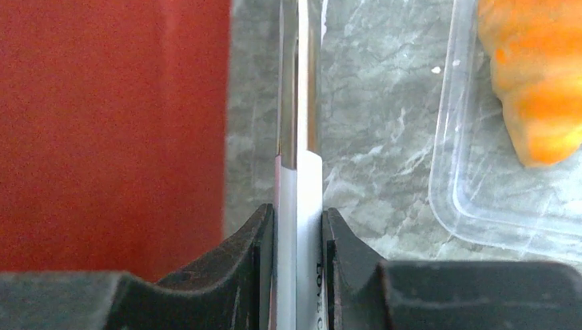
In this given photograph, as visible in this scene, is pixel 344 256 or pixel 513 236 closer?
pixel 344 256

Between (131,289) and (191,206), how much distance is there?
18.5 centimetres

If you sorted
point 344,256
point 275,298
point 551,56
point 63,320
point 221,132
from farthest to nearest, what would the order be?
point 221,132, point 551,56, point 275,298, point 344,256, point 63,320

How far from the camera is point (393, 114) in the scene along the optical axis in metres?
0.194

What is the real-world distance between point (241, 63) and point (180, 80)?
1.61 inches

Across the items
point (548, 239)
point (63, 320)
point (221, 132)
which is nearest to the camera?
point (63, 320)

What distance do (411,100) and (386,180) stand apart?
47 mm

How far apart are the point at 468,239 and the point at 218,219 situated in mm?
147

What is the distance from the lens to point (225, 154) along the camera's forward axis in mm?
224

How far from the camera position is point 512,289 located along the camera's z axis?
31 millimetres

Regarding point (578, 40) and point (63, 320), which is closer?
point (63, 320)

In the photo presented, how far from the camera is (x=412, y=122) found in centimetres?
19.0

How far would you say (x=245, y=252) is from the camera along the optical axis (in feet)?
0.309

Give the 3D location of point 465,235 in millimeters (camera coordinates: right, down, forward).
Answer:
(92, 37, 175)

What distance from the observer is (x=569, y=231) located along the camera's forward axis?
0.161 m

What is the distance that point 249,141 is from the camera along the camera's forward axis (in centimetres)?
21.8

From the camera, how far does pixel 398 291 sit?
0.110 feet

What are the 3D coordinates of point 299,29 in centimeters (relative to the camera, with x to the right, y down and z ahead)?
(0.4, -6.2, 16.1)

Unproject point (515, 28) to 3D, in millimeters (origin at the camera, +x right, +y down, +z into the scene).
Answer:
(100, -61, 148)

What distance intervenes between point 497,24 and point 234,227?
176 mm

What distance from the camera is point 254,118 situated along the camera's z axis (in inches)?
8.62

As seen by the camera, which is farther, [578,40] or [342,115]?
[342,115]

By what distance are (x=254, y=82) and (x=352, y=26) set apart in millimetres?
69
